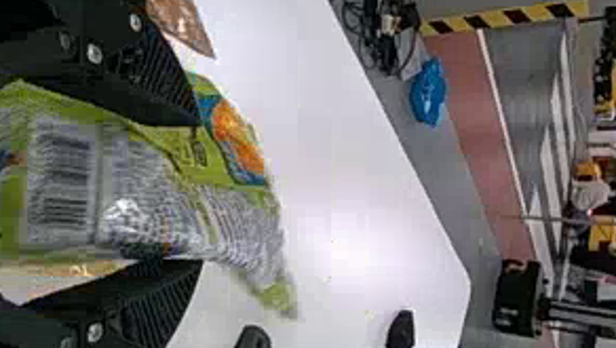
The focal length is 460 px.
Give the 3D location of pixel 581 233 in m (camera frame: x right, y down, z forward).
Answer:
(4.516, 0.975, 7.164)

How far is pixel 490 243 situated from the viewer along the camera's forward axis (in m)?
3.735

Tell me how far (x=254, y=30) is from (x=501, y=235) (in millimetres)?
4161

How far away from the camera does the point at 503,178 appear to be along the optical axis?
4.007 m

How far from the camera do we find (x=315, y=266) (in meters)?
0.543

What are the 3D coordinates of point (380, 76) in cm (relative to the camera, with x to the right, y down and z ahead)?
(33.3, -44.0, 207.5)

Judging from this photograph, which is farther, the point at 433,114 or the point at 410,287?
the point at 433,114

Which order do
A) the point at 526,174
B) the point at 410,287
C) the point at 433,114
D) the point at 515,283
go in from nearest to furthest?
the point at 410,287, the point at 433,114, the point at 515,283, the point at 526,174

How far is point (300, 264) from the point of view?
520 millimetres

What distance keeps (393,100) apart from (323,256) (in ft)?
5.731

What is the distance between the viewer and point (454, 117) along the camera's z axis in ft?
10.081

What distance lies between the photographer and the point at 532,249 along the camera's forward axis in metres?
5.166

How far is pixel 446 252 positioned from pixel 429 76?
5.231 feet

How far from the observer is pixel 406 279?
74.1 centimetres

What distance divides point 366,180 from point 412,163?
1857mm

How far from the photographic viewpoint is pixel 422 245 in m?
0.789

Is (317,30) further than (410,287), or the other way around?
(410,287)
